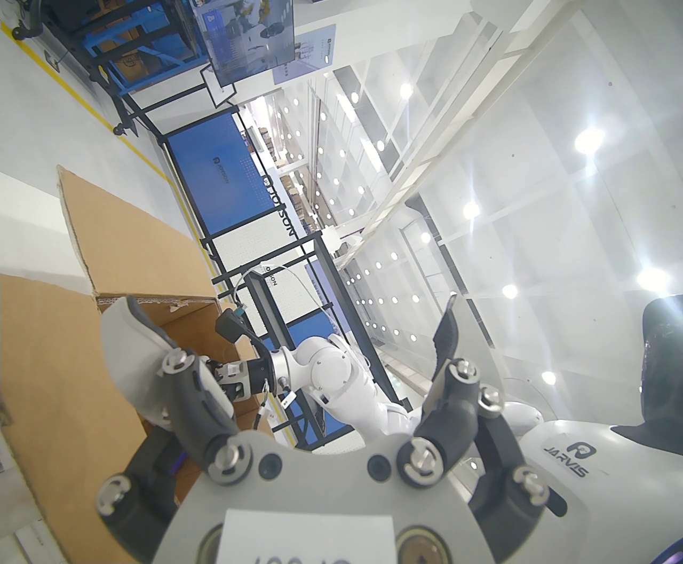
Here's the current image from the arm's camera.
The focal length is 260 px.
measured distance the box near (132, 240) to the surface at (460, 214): 5.7 m.
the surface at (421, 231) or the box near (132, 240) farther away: The surface at (421, 231).
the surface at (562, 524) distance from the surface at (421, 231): 6.1 m.
